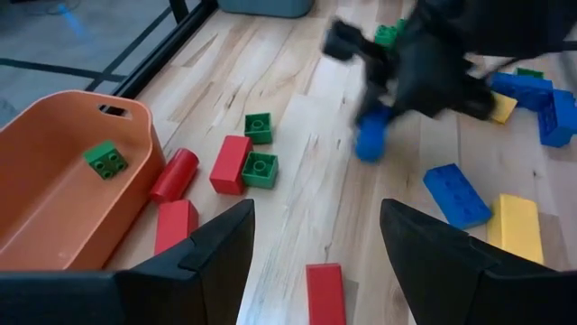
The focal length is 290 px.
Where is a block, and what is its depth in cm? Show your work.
Pixel: (370, 136)
Edges: (366, 162), (375, 106)
Apparent size = sqrt((375 - 366)^2 + (162 - 106)^2) = 57 px
True size: about 6.3 cm
Distance = focal length * true size / apparent size = 290 * 6.3 / 57 = 32.1 cm
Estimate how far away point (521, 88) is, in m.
0.363
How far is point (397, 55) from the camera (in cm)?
26.7
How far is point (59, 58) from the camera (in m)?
2.177
